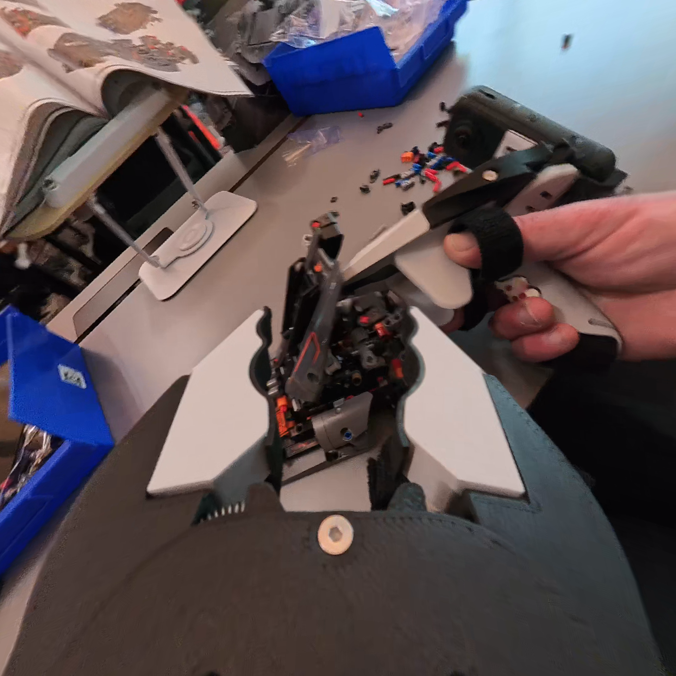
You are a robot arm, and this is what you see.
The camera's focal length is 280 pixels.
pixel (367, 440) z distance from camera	206mm
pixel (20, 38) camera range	313mm
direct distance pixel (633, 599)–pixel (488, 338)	198mm
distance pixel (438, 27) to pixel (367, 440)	595mm
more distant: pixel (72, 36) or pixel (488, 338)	Pixel (72, 36)
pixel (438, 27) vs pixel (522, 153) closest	Pixel (522, 153)
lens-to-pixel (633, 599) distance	45mm
